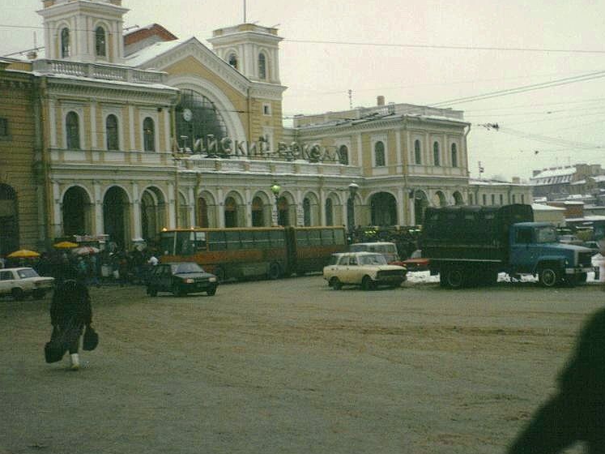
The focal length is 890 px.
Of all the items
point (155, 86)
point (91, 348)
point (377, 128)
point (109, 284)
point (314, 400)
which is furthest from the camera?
point (377, 128)

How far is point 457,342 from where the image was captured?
1607 centimetres

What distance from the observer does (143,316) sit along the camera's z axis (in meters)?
24.9

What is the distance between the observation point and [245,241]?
1801 inches

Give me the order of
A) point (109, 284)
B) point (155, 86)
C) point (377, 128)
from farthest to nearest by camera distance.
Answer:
point (377, 128), point (155, 86), point (109, 284)

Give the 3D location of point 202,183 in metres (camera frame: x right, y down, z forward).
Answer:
(-6.74, -2.93, 60.29)

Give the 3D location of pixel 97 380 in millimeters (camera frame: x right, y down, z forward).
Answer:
(-2953, 2212, 12851)

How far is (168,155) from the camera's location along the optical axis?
188 ft

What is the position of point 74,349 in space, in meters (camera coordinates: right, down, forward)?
(-3.57, 1.92, 13.94)

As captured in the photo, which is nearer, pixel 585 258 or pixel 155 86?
pixel 585 258

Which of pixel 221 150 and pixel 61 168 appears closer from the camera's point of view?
pixel 61 168

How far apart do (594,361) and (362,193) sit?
75717 mm

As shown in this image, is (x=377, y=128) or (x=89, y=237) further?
(x=377, y=128)

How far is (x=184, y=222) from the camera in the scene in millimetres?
59108

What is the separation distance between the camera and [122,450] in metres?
8.07

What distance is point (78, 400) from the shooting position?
1112cm

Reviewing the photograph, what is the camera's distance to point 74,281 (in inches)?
554

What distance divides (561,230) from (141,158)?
31.2m

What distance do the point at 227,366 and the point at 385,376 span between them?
2.77 meters

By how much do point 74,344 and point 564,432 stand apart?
1118cm

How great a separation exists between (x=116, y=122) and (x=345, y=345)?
136 ft

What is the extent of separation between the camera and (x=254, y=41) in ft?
248

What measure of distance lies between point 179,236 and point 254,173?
2227 cm
